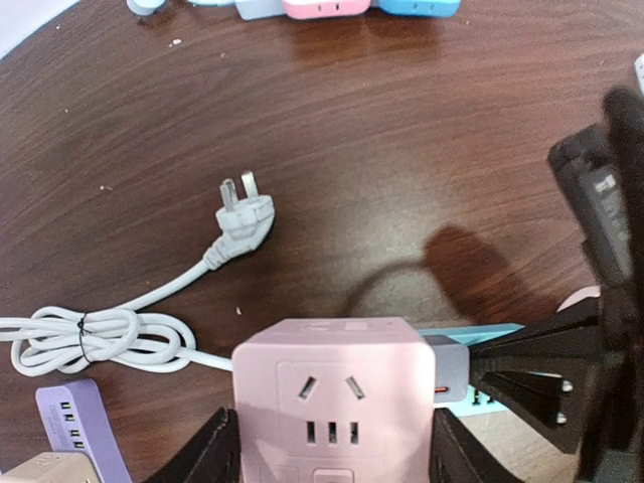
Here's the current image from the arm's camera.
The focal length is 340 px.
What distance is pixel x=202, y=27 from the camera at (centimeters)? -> 24.0 cm
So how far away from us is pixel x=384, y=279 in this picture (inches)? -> 8.3 in
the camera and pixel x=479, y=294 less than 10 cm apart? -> No
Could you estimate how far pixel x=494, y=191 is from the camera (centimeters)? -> 21.4 cm
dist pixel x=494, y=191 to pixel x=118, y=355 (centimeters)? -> 28.2 cm
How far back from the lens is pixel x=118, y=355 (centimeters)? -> 19.2 cm
